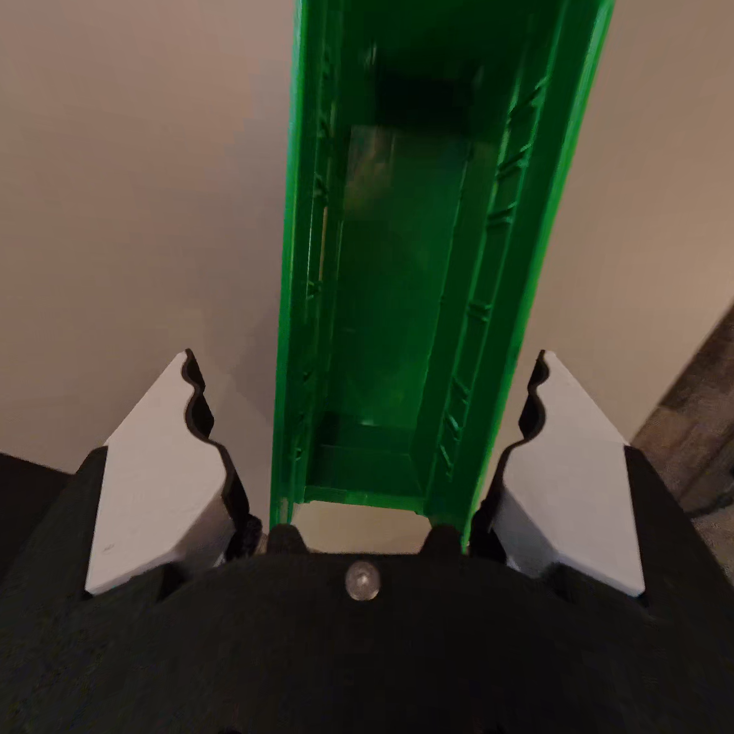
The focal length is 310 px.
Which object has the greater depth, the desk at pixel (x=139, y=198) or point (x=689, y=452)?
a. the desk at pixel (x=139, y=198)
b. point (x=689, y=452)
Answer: b. point (x=689, y=452)
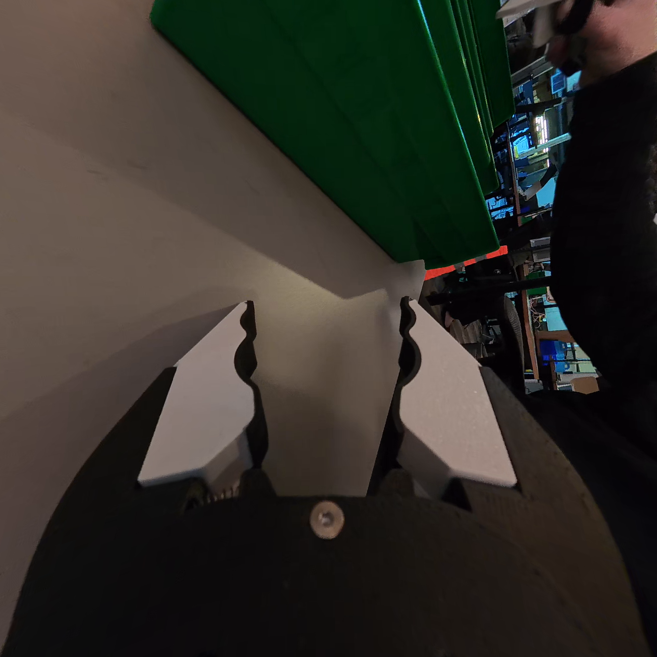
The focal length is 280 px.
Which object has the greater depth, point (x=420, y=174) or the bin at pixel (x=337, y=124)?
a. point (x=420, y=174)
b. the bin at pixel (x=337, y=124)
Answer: a. point (x=420, y=174)
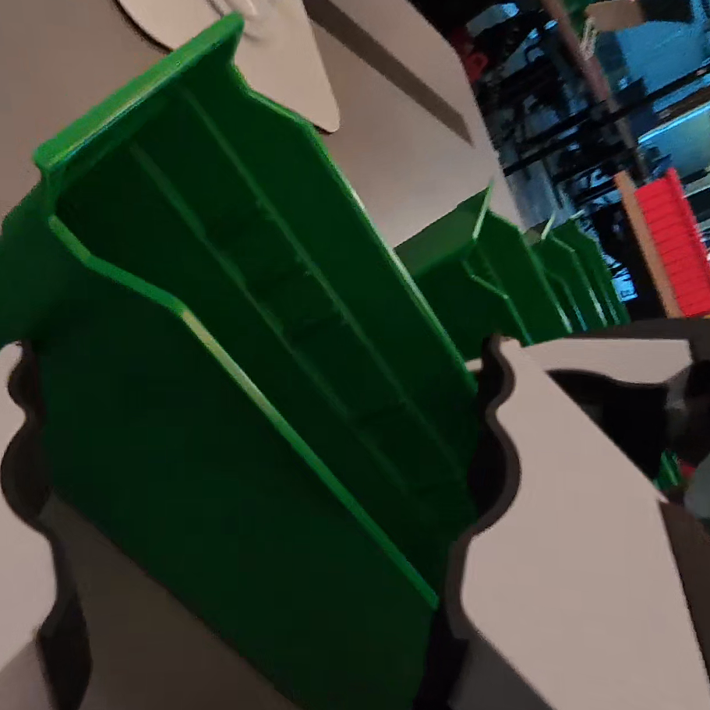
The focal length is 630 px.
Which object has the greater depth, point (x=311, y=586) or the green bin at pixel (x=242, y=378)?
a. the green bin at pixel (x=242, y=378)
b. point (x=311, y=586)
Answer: b. point (x=311, y=586)
